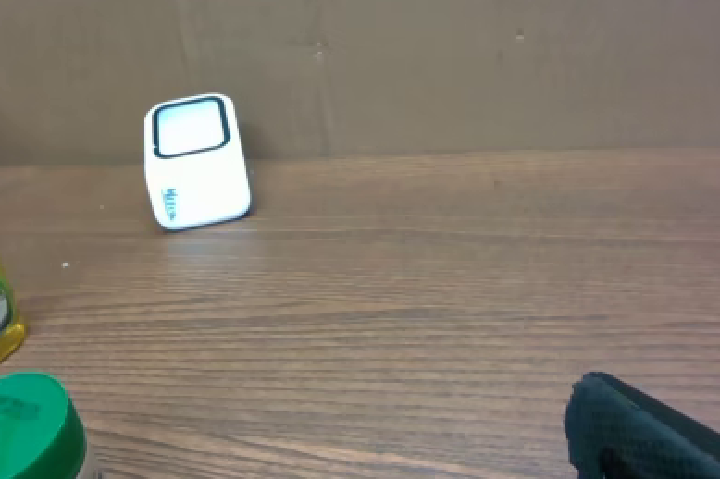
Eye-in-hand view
<question>If someone wants the gripper to back off from the green-lidded jar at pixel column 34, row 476, which way, left or right, should they move it in the camera's view?</question>
<answer>right</answer>
<question>Is the green-lidded jar closer to the image's left edge than to its right edge?</question>
<answer>yes</answer>
